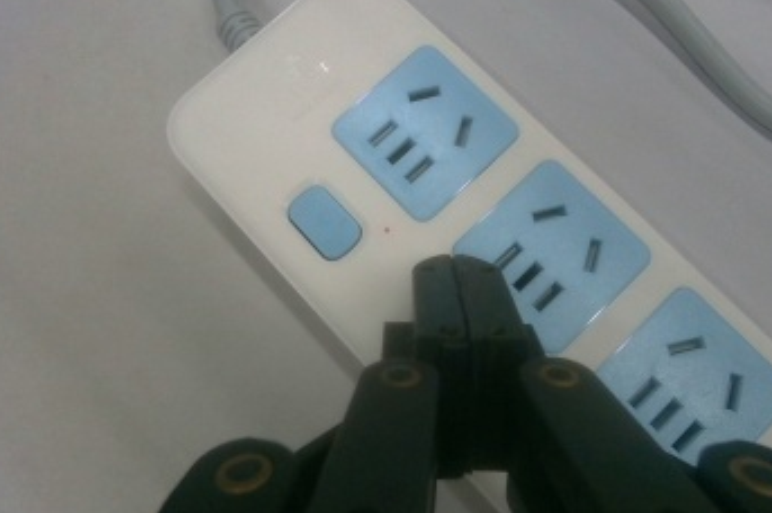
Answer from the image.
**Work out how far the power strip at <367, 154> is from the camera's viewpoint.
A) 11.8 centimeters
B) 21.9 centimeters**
A

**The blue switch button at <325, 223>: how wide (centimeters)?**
1.1 centimeters

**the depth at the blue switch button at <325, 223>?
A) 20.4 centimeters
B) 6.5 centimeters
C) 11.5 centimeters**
C

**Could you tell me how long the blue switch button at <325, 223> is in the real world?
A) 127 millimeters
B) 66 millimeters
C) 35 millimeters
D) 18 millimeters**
D

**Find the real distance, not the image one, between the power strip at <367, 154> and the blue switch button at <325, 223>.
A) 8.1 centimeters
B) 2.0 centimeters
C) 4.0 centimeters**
B

